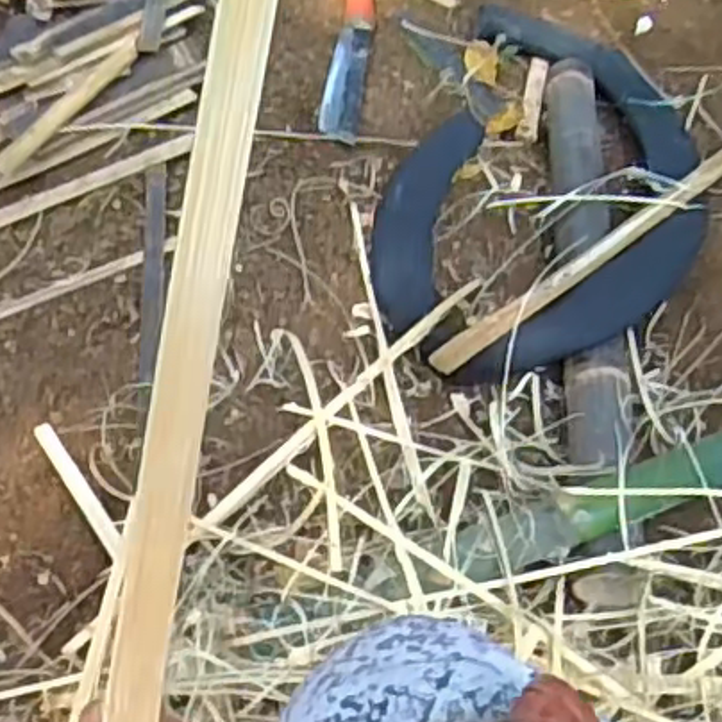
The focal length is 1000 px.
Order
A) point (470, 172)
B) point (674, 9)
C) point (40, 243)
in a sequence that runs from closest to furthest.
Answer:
point (40, 243) → point (470, 172) → point (674, 9)

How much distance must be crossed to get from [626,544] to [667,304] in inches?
14.27

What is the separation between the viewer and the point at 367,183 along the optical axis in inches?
47.22

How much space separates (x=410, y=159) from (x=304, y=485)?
1.559 ft

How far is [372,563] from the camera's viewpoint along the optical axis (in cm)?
83.8

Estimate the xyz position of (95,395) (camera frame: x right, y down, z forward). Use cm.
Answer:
(-26.3, 3.5, 99.3)

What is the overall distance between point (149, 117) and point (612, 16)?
28.63 inches

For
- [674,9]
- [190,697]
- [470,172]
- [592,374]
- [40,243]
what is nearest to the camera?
[190,697]

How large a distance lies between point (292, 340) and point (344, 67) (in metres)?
0.489

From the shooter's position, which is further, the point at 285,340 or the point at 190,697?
the point at 285,340

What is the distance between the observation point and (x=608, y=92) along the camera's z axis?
132.7 centimetres

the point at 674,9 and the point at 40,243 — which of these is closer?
the point at 40,243

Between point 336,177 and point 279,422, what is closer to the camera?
point 279,422

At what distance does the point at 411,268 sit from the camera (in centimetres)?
108.9

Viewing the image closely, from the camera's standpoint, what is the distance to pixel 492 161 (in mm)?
1242

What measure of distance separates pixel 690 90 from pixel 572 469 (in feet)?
2.376

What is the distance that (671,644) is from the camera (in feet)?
2.731

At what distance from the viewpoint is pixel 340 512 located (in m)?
0.866

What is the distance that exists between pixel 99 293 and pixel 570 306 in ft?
1.606

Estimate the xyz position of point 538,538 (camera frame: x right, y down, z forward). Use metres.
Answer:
(0.150, 0.150, 0.839)

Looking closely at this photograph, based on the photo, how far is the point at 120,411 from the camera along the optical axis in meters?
0.977

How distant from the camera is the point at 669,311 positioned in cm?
110.0

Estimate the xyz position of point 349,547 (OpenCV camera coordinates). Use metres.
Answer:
(-0.010, 0.160, 0.848)
